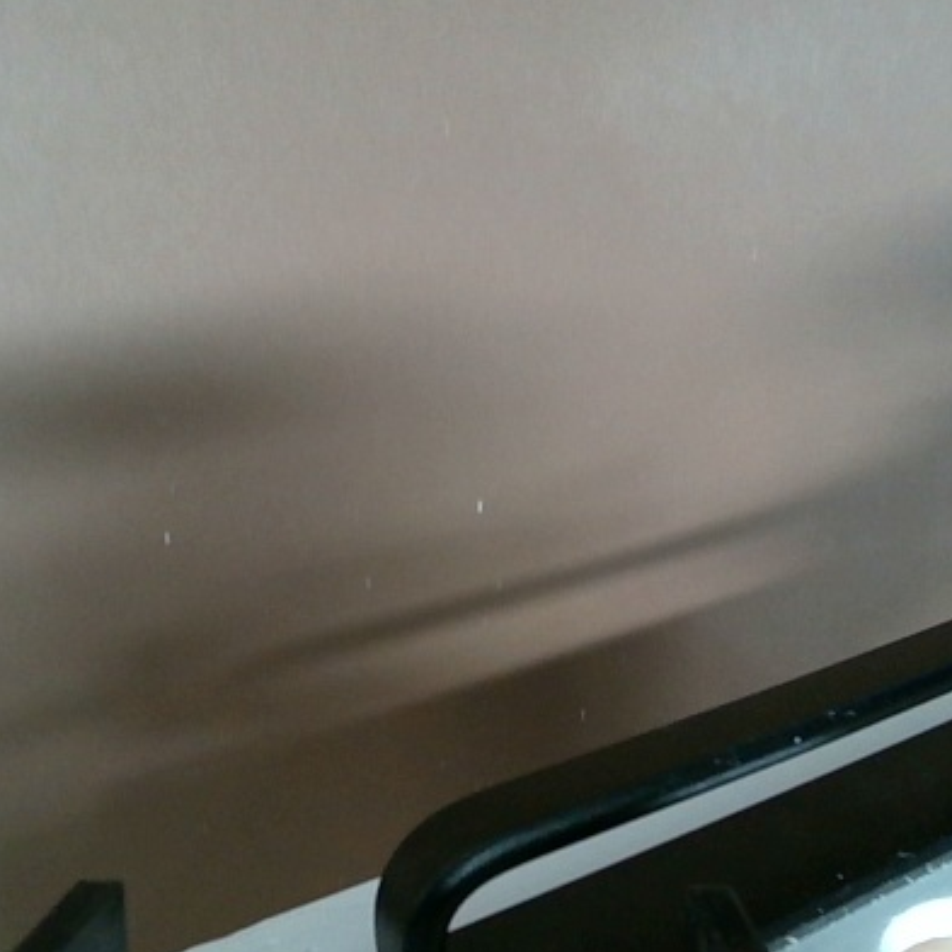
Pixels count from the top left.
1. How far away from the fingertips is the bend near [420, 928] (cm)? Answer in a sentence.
From the fingertips, the distance to the bend near [420, 928] comes to 2.1 centimetres.
